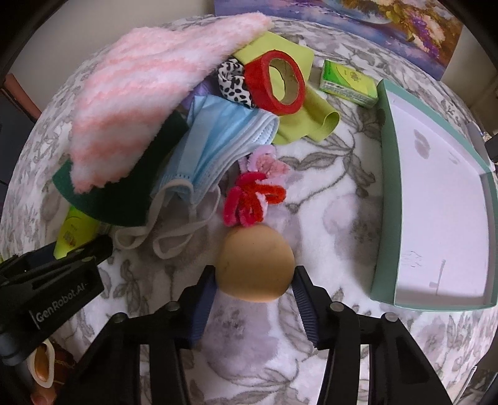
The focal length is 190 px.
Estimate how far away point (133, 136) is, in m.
0.079
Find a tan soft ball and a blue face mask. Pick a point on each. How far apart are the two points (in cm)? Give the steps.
Tan soft ball: pixel (255, 263), depth ≈ 10.6 cm
Blue face mask: pixel (225, 131), depth ≈ 11.8 cm
Difference across the image ≈ 8.6 cm
Depth difference = 11.8 - 10.6 = 1.2 cm
Total distance = sqrt(difference across the image^2 + depth difference^2) = sqrt(8.6^2 + 1.2^2) = 8.7 cm
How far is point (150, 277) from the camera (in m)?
0.123
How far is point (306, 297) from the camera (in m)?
0.087
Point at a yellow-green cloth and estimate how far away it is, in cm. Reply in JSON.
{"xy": [317, 118], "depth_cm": 13.4}
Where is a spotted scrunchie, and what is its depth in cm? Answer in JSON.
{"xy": [234, 90], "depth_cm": 11.3}
